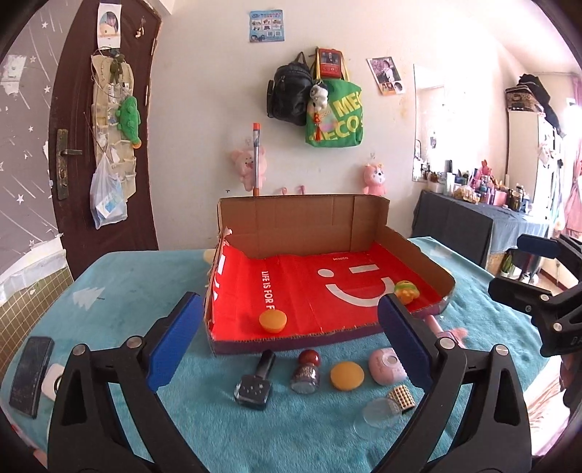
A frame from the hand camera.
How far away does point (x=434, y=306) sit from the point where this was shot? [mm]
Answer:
Roughly 266 millimetres
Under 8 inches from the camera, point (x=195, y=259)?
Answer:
No
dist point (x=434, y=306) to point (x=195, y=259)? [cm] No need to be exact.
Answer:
Roughly 47 centimetres
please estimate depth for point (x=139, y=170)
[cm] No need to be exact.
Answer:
Roughly 106 centimetres
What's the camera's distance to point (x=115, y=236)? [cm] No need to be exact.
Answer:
Roughly 86 centimetres
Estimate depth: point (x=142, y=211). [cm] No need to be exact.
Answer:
Roughly 115 centimetres
